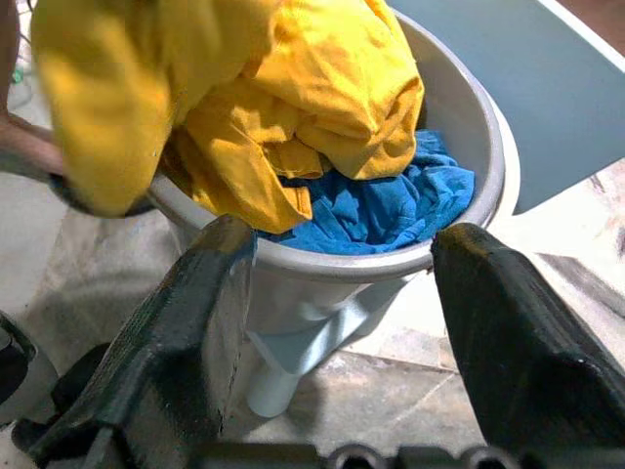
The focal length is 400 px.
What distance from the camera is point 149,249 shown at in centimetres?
84.3

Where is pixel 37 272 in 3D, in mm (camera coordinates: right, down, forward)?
(-535, 76, 774)

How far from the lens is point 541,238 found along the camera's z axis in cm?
108.7

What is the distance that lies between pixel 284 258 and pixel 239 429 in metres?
0.61

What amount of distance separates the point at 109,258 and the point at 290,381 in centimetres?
46.9

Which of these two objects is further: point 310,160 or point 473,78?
point 473,78

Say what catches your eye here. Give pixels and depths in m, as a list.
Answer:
- blue cloth (376, 205): 0.340 m

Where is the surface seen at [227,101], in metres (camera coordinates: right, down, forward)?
(-0.057, -0.088, 0.266)

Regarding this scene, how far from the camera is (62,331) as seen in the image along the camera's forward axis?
2.405ft

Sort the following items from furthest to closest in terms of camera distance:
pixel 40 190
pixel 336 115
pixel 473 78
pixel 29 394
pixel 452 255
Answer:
pixel 40 190 > pixel 29 394 > pixel 473 78 > pixel 336 115 > pixel 452 255

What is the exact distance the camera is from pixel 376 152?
0.33 meters

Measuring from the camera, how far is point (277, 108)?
0.926 ft

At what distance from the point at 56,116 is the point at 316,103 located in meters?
0.16

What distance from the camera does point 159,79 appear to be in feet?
0.62

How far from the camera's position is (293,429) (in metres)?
0.73

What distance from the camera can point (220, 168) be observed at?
27.6 centimetres

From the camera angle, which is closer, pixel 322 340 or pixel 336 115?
pixel 336 115
